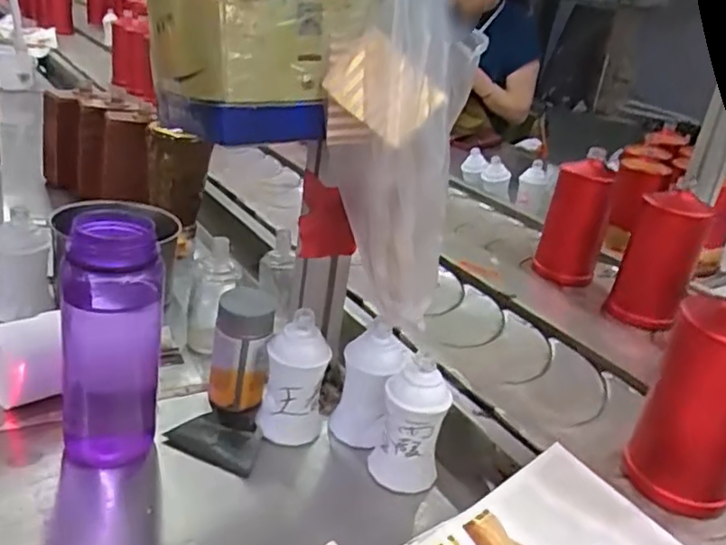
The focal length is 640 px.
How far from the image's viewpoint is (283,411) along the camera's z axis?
0.568m

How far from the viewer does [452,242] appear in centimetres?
103.6

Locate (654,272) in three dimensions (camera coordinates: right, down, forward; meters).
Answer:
(0.387, 0.001, 0.852)

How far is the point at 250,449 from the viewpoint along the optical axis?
555 millimetres

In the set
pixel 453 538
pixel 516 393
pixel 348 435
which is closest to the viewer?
pixel 453 538

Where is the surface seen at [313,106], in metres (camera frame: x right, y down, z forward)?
(-0.037, -0.124, 0.479)

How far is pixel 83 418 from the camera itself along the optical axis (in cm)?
53.7

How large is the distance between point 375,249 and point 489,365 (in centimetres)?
25.4

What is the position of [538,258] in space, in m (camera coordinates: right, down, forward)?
(0.264, -0.021, 0.965)

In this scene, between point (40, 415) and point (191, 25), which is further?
point (40, 415)

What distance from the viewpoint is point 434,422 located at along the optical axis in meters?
0.520

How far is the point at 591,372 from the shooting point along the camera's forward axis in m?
0.704

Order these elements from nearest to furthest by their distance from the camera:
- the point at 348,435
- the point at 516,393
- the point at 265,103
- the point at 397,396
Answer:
1. the point at 265,103
2. the point at 397,396
3. the point at 348,435
4. the point at 516,393

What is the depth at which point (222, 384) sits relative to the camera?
1.931 ft

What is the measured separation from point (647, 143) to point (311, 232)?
88.7 cm

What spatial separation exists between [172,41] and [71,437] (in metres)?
0.331

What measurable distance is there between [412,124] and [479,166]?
86.6cm

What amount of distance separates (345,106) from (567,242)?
55.9 centimetres

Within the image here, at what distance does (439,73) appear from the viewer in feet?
1.550

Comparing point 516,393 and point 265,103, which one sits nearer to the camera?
point 265,103

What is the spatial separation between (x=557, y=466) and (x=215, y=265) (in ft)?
1.232

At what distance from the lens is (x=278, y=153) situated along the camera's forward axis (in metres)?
1.183

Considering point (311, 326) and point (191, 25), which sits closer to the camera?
point (191, 25)
